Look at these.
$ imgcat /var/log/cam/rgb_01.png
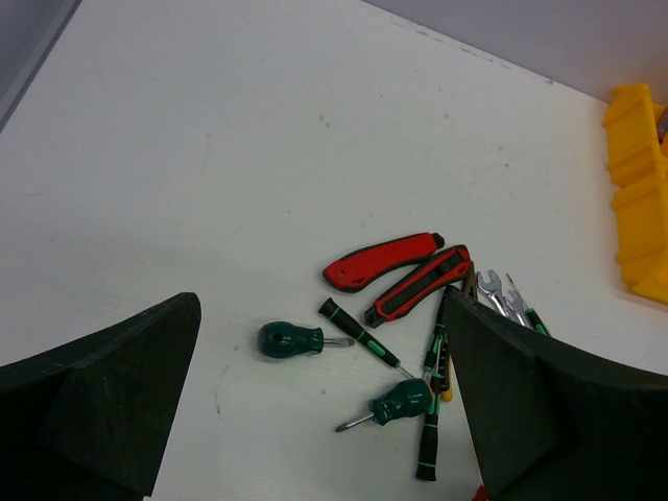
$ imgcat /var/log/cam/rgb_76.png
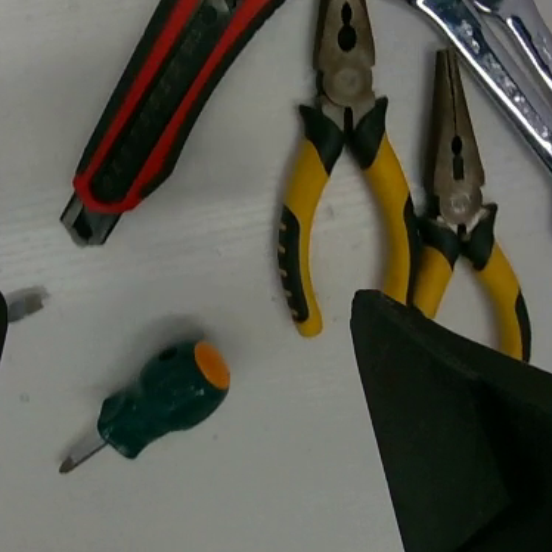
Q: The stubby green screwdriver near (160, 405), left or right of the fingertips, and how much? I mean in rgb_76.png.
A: 0.4 inches to the left.
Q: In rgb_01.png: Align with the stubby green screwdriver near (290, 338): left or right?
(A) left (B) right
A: (A)
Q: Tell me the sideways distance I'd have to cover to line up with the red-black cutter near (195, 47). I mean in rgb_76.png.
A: 0.2 inches to the right.
